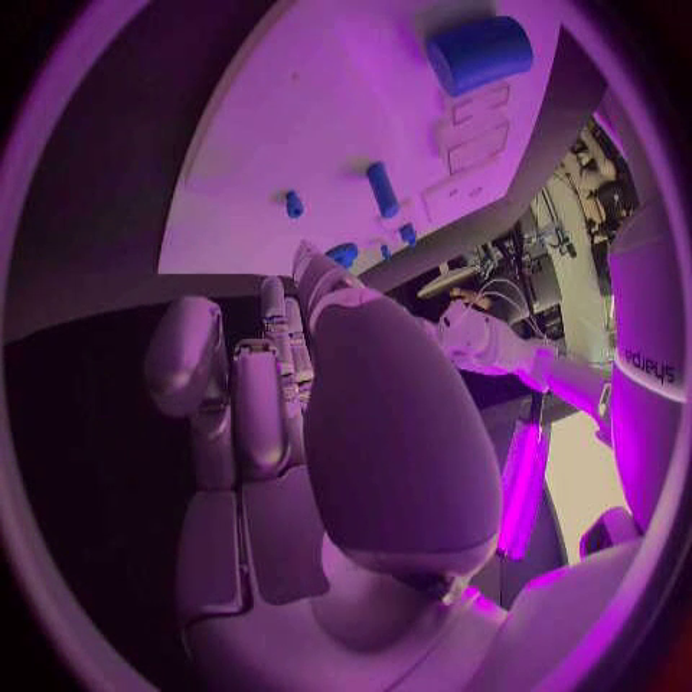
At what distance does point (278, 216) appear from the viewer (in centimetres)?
16.8

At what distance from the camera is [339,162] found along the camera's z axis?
13.0cm

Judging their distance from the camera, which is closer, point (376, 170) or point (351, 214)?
point (376, 170)

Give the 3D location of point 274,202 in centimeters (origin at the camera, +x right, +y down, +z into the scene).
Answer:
(-5.9, -10.1, 14.7)

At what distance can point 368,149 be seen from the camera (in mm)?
125

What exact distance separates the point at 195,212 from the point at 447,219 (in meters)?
0.374

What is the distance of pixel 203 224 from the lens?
12.8cm

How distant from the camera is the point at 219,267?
20.1 cm

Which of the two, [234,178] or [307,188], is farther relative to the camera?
[307,188]

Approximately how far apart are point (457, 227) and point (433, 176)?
24.7cm

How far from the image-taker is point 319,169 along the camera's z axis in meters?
0.131

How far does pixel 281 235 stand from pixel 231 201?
0.081 meters

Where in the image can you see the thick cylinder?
[480,54]

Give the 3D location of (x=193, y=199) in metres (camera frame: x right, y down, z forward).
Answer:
(-0.107, -0.085, 0.101)

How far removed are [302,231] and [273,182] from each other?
84 millimetres

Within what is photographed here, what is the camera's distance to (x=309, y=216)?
0.188 meters

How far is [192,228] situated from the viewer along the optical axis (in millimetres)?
124

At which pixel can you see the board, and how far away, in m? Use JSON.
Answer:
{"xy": [332, 131], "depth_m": 0.103}

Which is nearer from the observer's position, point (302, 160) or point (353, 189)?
point (302, 160)
